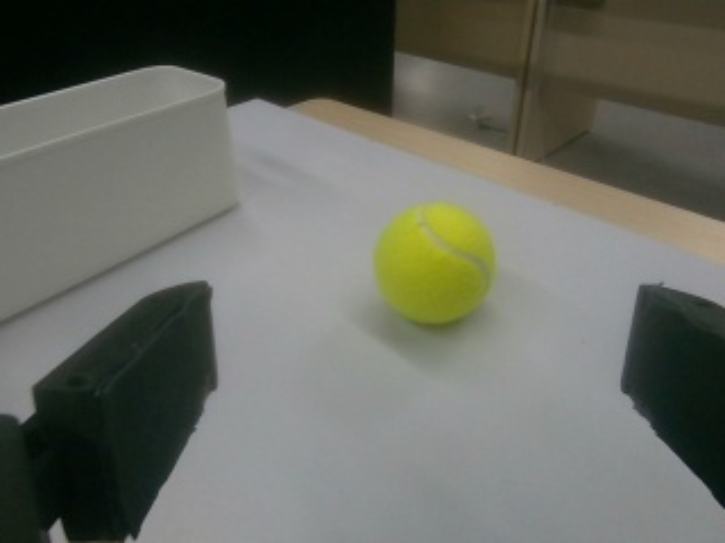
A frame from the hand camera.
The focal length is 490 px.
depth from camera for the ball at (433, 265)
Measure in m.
I'd estimate 0.25 m.
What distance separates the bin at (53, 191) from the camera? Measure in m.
Its depth is about 0.29 m.
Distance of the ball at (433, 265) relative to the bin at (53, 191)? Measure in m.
0.23 m
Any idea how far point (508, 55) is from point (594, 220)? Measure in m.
It's about 1.53 m.
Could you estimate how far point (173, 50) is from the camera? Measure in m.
1.25 m from the camera.
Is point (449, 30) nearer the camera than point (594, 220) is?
nope
